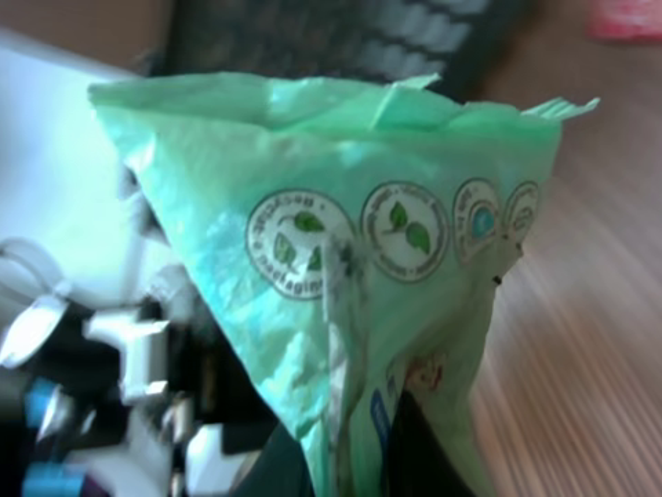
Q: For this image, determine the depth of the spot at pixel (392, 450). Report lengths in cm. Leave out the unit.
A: 7.1
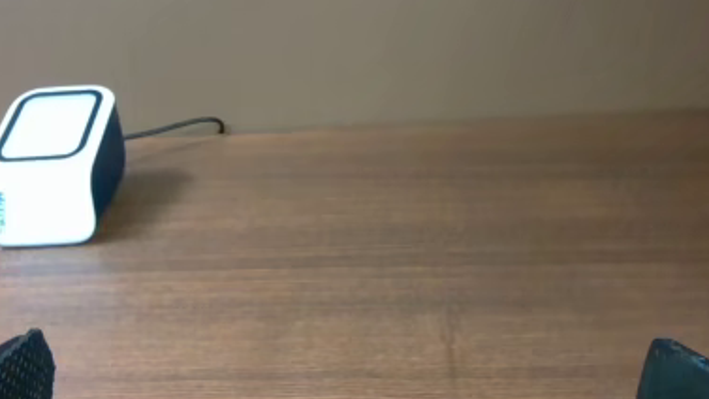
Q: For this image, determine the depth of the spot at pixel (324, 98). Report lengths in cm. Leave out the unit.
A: 62.5
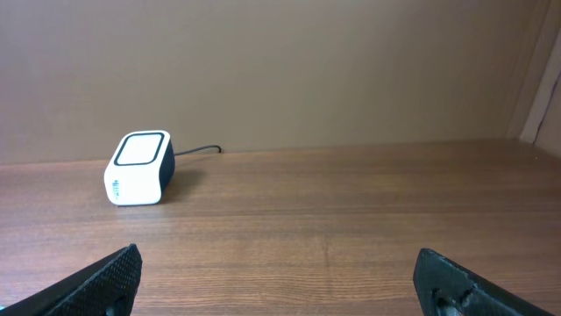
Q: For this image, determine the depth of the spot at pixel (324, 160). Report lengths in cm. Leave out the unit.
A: 58.3
